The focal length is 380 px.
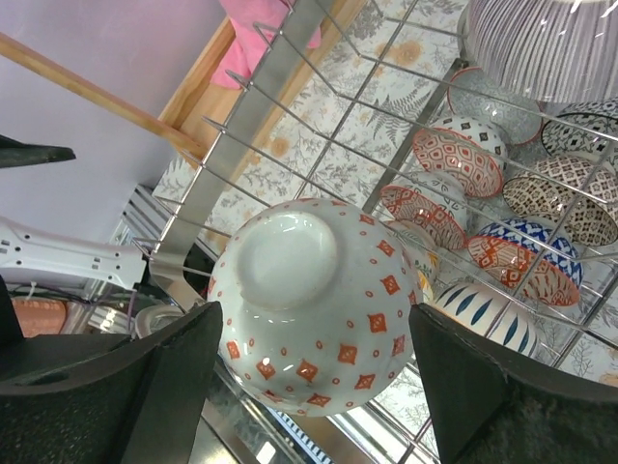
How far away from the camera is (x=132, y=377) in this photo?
8.1cm

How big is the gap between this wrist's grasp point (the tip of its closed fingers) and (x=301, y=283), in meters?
0.015

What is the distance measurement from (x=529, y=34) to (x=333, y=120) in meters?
0.501

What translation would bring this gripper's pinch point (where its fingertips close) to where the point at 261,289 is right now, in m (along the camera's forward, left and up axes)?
(0.020, 0.022, -0.005)

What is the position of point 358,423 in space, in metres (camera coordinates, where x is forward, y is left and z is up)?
(0.538, -0.066, -0.268)

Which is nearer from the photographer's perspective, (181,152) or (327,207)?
(327,207)

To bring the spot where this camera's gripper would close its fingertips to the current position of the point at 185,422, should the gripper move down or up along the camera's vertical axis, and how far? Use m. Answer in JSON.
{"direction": "down", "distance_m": 0.038}

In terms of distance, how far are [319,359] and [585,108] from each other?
375mm

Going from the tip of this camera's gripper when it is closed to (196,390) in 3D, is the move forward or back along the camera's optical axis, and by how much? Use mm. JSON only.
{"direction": "back", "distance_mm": 26}

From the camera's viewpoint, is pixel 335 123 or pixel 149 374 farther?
pixel 335 123

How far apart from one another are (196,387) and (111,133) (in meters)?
0.780

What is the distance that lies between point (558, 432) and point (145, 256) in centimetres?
59.3

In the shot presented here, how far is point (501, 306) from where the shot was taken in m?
0.367

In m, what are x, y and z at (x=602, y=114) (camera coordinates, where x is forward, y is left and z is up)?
(0.355, -0.276, 0.116)

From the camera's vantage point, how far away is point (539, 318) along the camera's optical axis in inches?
17.89

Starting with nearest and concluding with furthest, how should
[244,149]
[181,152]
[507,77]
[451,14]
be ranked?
[507,77] → [244,149] → [451,14] → [181,152]

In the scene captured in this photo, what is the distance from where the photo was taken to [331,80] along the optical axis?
66.9cm

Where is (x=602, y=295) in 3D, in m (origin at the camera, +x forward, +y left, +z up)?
(0.435, -0.337, -0.068)

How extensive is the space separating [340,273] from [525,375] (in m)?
0.102

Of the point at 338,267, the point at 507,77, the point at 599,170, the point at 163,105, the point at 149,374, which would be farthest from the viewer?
the point at 163,105

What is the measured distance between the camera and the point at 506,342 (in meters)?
0.082

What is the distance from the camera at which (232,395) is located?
0.644 meters

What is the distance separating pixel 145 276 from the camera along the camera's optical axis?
0.571 meters

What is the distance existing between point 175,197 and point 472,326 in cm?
78.9

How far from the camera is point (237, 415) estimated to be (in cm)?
63.3

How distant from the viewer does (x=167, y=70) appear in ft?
2.534

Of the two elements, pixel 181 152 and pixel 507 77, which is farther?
pixel 181 152
